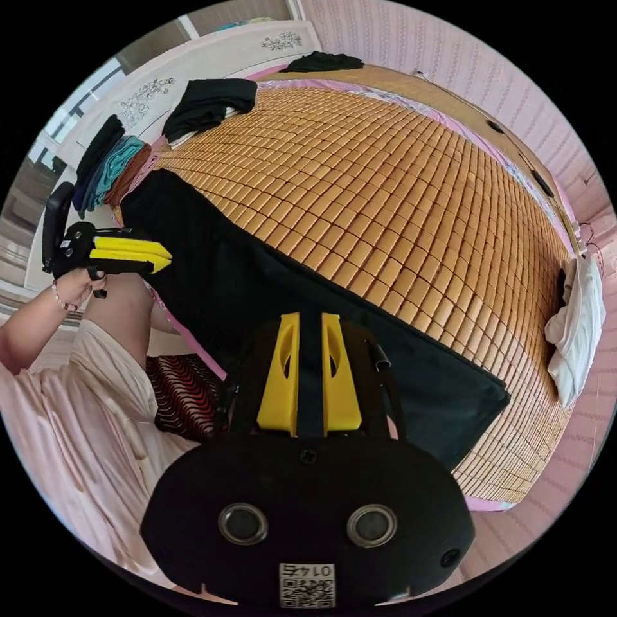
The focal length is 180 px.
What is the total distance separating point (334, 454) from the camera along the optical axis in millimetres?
44

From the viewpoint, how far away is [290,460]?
0.043 meters

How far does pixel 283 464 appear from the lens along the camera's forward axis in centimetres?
4.2

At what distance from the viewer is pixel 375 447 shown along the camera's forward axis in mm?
45

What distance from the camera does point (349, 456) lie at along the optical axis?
44 mm

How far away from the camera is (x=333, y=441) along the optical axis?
0.158ft
